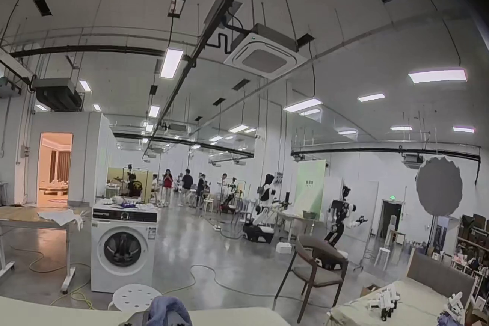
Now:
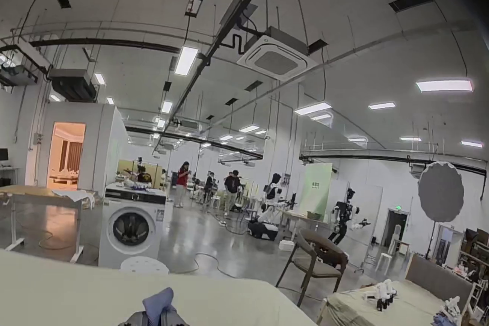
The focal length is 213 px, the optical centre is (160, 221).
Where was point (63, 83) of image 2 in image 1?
[47, 93]
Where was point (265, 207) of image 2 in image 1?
[259, 209]
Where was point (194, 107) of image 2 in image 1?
[181, 109]
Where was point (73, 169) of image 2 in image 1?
[63, 180]
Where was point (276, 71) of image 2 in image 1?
[264, 69]
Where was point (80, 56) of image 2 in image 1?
[64, 64]
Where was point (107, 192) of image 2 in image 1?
[95, 212]
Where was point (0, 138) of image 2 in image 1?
out of view
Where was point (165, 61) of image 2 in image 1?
[150, 64]
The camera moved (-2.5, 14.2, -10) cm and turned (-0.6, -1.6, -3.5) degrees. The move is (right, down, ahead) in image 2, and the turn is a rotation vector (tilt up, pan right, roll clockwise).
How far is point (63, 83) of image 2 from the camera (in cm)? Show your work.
Match in image 1: (47, 93)
Lens distortion: too large to triangulate
Depth ≈ 470.6 cm
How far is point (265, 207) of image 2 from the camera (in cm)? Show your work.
Match in image 1: (259, 209)
Lens distortion: too large to triangulate
Depth ≈ 466.5 cm
